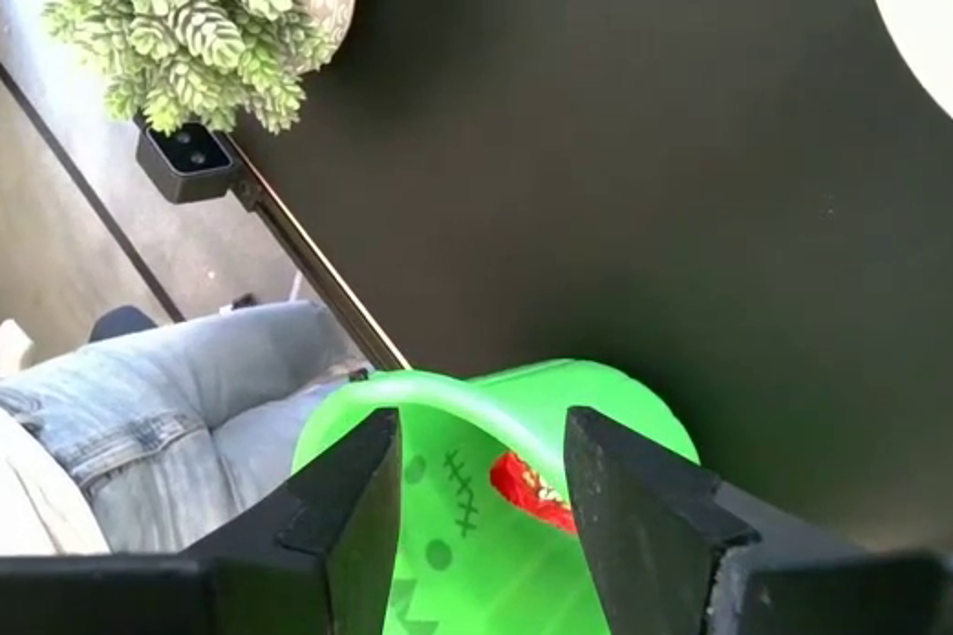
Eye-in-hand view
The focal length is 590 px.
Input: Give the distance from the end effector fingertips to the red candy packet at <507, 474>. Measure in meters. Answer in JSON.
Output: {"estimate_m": 0.173}
